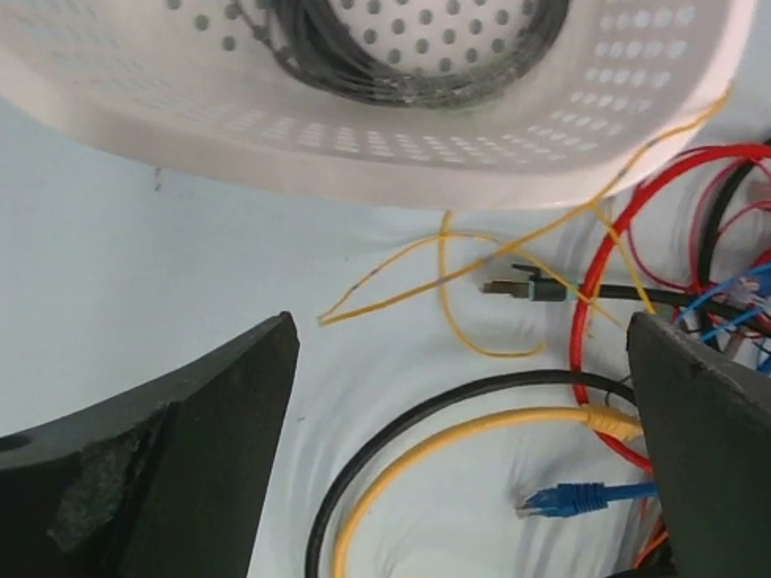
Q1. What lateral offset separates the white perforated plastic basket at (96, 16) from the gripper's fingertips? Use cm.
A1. 12.8 cm left

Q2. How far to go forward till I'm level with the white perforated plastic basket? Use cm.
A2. 12.1 cm

